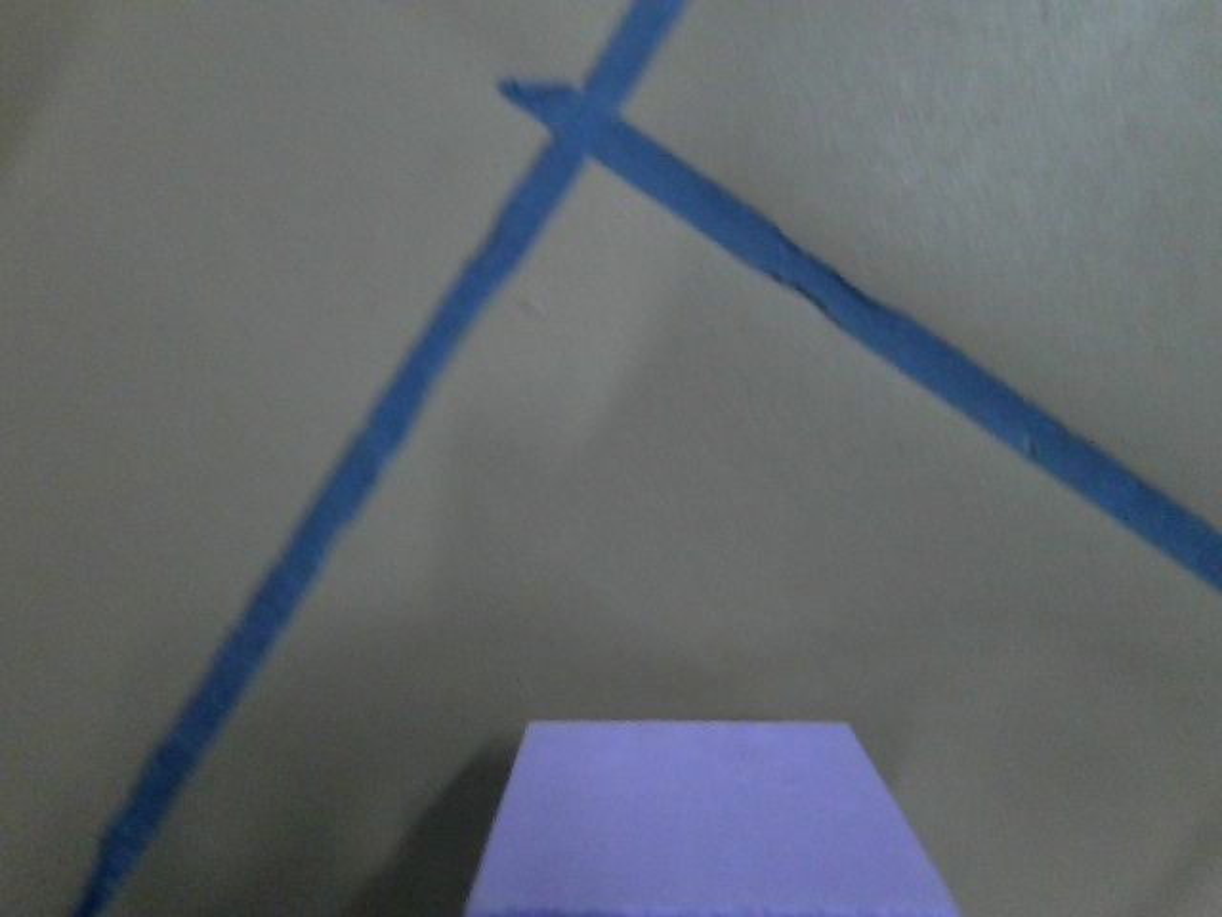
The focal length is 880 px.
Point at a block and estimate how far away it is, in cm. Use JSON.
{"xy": [625, 820], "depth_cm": 13.5}
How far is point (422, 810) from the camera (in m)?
0.20
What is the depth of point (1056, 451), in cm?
18.4
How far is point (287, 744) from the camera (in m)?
0.20
